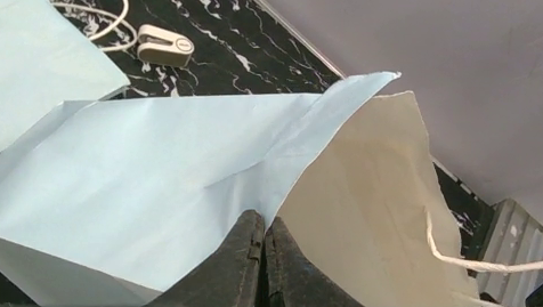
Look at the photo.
As seen in the photo, which lies farther from the camera: the point at (197, 30) or the point at (281, 273)?
point at (197, 30)
depth of the point at (152, 14)
In cm, please. Just the number.
64.2
I'd like to know the distance between the point at (527, 248) and the point at (163, 15). In cm, please. Just the number.
62.7
Depth of the point at (479, 85) from the viewer, in cm? Just the number.
68.0
What distance separates the point at (163, 15) from the camera, in cm? Just the number.
64.9
Tell me how far into the scene the point at (527, 248) sits, measured from the camera. In cm, please. Just the number.
74.0
